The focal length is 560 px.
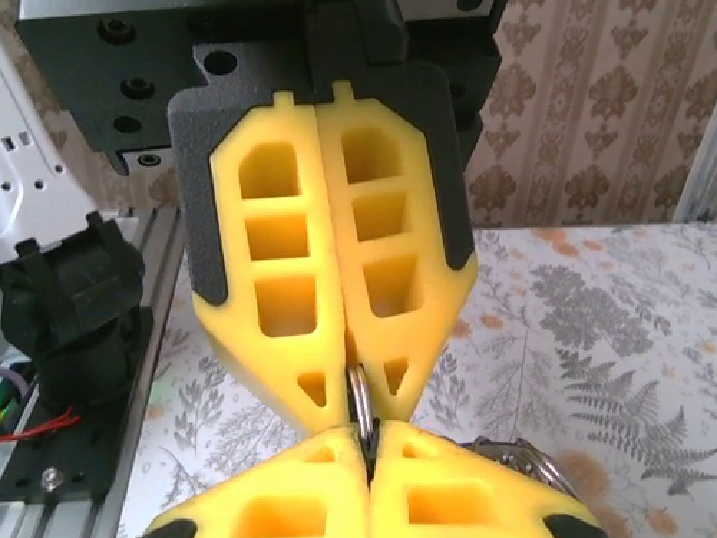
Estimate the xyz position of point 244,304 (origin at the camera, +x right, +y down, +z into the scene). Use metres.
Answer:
(-0.019, 0.006, 0.096)

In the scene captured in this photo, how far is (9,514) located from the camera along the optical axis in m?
0.370

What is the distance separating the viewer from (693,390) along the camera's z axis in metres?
0.490

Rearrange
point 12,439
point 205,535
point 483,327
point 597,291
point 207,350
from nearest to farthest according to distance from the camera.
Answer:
point 205,535 → point 12,439 → point 207,350 → point 483,327 → point 597,291

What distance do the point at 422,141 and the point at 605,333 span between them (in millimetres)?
510

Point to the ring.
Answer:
[362, 400]

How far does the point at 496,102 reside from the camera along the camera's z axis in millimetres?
706

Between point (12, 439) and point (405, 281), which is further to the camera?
point (12, 439)

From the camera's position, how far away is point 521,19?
651mm

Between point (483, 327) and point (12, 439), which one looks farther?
point (483, 327)

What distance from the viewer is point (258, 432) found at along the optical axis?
0.435m

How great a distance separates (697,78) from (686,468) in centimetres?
54.2

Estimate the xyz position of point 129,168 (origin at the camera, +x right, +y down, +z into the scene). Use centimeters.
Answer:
(-6.0, -2.7, 14.6)

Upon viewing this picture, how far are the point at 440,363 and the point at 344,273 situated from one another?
422 mm

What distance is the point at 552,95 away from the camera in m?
0.710

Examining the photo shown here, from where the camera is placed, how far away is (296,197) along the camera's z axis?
9.9 centimetres

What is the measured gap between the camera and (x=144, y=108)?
12.2 centimetres

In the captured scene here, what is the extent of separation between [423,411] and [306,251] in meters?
0.380
